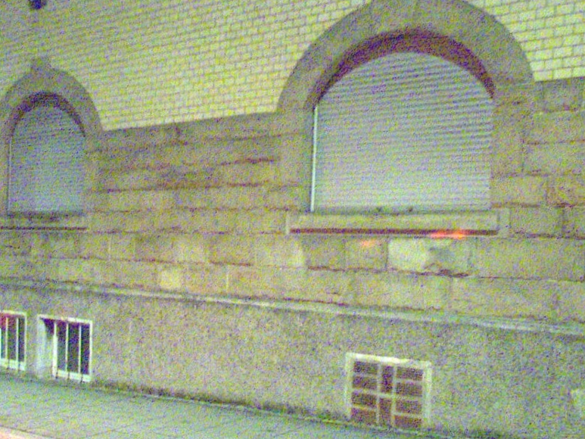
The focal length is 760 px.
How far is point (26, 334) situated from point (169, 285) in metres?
3.08

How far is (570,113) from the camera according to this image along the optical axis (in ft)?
19.8

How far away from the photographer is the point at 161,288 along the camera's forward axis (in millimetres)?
7971

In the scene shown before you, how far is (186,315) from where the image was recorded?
25.2 ft

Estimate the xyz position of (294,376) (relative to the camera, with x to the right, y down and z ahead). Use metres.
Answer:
(0.00, 1.41, 7.02)

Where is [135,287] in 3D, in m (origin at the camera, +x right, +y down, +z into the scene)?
(-1.72, 0.72, 8.12)

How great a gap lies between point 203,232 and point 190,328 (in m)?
0.98

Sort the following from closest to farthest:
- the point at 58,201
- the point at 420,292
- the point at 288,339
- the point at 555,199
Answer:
the point at 555,199 < the point at 420,292 < the point at 288,339 < the point at 58,201

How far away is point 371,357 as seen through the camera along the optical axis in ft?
21.9

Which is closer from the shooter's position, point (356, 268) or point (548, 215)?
point (548, 215)

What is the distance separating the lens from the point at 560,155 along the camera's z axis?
19.8 ft

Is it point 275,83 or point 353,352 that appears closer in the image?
point 353,352

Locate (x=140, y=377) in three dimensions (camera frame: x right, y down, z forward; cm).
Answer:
(-164, 166, 797)

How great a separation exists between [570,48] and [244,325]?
354cm

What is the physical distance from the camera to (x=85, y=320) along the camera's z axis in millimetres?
8460

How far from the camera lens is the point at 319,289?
692cm

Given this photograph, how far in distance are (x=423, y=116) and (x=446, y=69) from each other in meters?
0.42

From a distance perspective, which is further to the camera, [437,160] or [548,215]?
[437,160]

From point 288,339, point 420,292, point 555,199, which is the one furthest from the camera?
point 288,339

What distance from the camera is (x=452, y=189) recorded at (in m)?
6.66

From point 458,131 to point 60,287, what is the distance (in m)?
4.82

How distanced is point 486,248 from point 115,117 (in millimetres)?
4333

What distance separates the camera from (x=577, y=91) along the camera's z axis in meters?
6.03
